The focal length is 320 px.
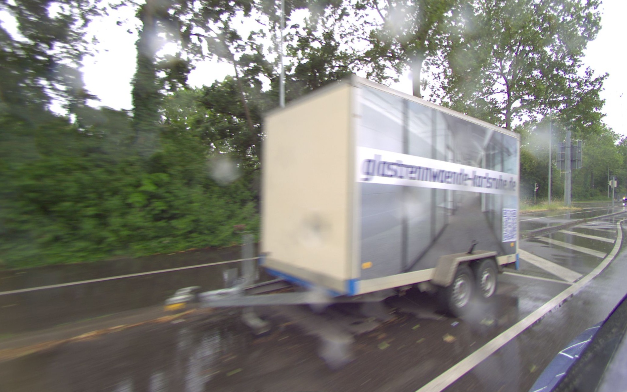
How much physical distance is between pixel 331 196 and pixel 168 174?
6.55 m

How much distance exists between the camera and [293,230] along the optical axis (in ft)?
13.7

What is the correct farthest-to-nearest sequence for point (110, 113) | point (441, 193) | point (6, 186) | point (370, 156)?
point (110, 113) > point (6, 186) > point (441, 193) > point (370, 156)

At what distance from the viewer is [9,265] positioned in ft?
18.7

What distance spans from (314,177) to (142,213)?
487cm

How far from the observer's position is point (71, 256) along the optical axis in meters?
6.22

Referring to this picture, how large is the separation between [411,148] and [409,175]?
314mm

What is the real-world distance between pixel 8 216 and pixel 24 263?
2.80 feet

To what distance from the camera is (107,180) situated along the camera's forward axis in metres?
7.04

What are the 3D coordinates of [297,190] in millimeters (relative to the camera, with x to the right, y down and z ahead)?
(-153, -15, 4146)

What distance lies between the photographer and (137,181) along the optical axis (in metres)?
7.84

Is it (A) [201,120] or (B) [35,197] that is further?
(A) [201,120]

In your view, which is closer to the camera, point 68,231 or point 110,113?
point 68,231

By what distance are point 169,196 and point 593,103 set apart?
24.8 meters

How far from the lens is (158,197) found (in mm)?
8205

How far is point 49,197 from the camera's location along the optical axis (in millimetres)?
6339

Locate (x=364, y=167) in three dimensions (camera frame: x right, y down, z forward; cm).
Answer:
(58, -25, 339)

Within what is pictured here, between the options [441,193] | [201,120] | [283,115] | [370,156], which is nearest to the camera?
[370,156]

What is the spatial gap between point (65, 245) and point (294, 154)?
5350 millimetres

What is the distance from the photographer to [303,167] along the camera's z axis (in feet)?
13.3

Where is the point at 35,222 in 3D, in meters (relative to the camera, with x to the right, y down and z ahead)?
(-5.23, 0.56, 6.19)

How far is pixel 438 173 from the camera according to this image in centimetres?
414

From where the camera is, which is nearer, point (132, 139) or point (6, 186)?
point (6, 186)
